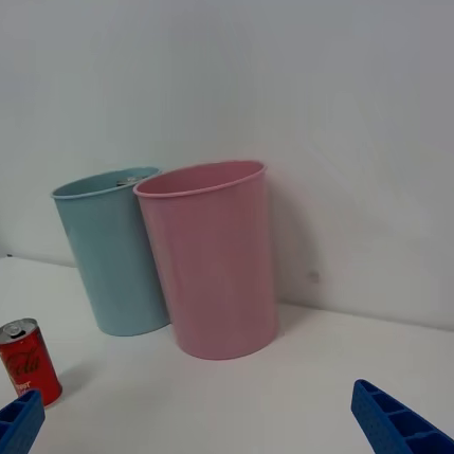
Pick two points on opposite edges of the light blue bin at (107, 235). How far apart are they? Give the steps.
True size ≈ 26.1 cm
Opposite edges: (105, 174), (115, 334)
Size in pixels = √((115 − 105)² + (334 − 174)²) = 160 px
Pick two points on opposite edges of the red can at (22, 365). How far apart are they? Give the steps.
True size ≈ 4.7 cm
Opposite edges: (8, 371), (48, 355)
Size in pixels = √((48 − 8)² + (371 − 355)²) = 43 px
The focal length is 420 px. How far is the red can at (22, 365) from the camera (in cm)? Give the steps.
Distance from the camera = focal length × true size / size in pixels = 420 × 4.7 / 43 = 45.9 cm
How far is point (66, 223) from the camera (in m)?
0.581
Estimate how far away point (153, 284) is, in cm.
60.7
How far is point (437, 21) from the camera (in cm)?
38.7
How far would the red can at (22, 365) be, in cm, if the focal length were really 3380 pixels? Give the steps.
Distance from the camera = focal length × true size / size in pixels = 3380 × 4.7 / 43 = 369.4 cm
